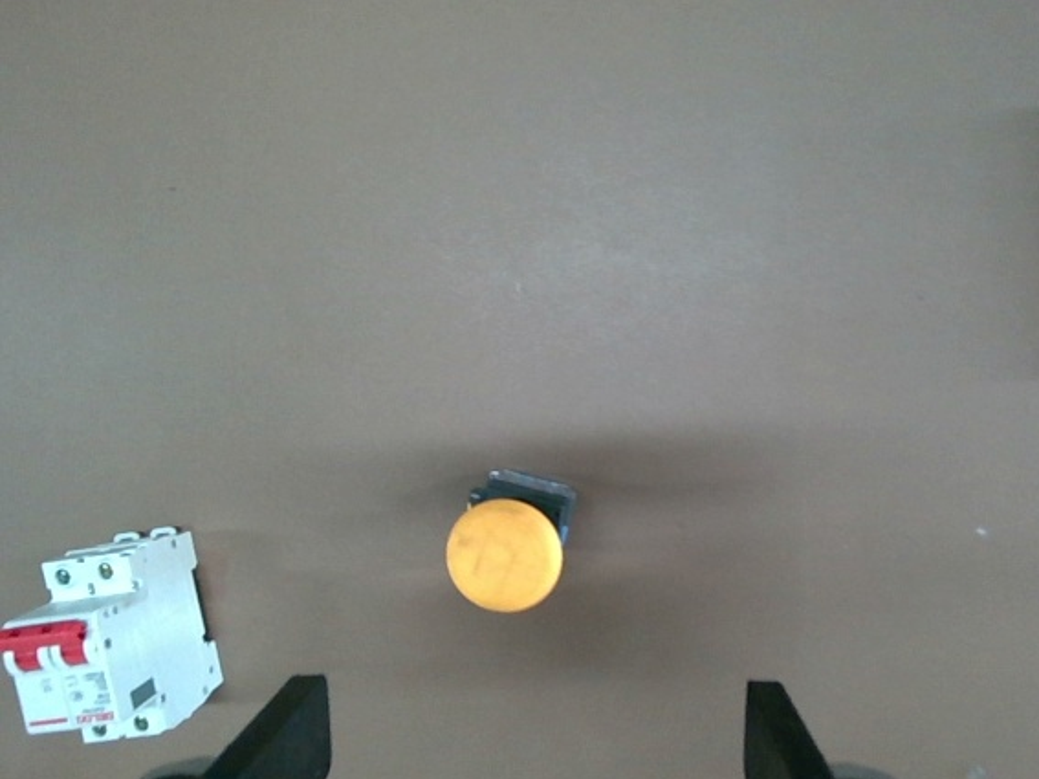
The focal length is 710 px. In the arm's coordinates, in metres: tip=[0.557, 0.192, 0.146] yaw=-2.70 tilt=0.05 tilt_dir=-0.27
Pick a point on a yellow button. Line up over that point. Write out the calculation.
Yellow button: at (503, 543)
Where the gripper would land: (575, 545)
Offset right in the image ~ -0.021 m
Offset up in the image ~ 0.020 m
Image right, in the arm's axes = (cos(yaw), sin(yaw)) = (cos(-2.70), sin(-2.70)) = (-0.904, -0.427)
Image up, in the arm's axes = (-sin(yaw), cos(yaw)) = (0.427, -0.904)
Move = offset right * image right + offset up * image up = -0.021 * (-0.904, -0.427) + 0.020 * (0.427, -0.904) = (0.028, -0.009) m
Goal = tip + move = (0.557, 0.192) + (0.028, -0.009) = (0.585, 0.183) m
Length of the move = sqrt(0.028**2 + (-0.009)**2) = 0.029 m
Lined up before moving (within 0.02 m)? 0.029 >= 0.02, so no
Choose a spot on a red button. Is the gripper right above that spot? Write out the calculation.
Red button: at (22, 640)
Where the gripper would land: (575, 545)
Offset right in the image ~ -0.196 m
Offset up in the image ~ -0.018 m
Image right, in the arm's axes = (cos(yaw), sin(yaw)) = (cos(-2.70), sin(-2.70)) = (-0.904, -0.427)
Image up, in the arm's axes = (-sin(yaw), cos(yaw)) = (0.427, -0.904)
Move = offset right * image right + offset up * image up = -0.196 * (-0.904, -0.427) + (-0.018) * (0.427, -0.904) = (0.169, 0.100) m
Goal = tip + move = (0.557, 0.192) + (0.169, 0.100) = (0.726, 0.292) m
Length of the move = sqrt(0.169**2 + 0.100**2) = 0.196 m
Lined up (within 0.02 m)? 0.196 >= 0.02, so no
